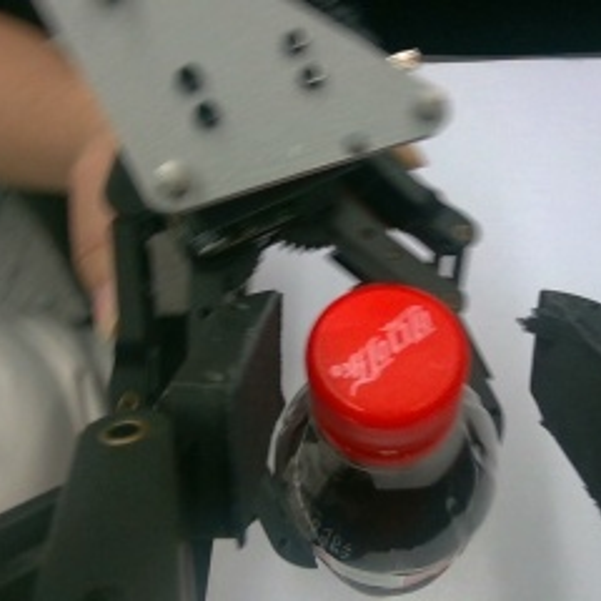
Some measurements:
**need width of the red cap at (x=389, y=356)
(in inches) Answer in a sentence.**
To fit around the red cap at (x=389, y=356), the fingers should spread 1.1 in.

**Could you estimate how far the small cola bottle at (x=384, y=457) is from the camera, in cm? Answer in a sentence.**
The distance between the lens and the small cola bottle at (x=384, y=457) is 10.2 cm.

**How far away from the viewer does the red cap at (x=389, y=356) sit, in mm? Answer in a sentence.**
The distance from the camera to the red cap at (x=389, y=356) is 98 mm.

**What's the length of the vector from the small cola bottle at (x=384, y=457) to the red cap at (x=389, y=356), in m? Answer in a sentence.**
The 3D distance between the small cola bottle at (x=384, y=457) and the red cap at (x=389, y=356) comes to 0.020 m.

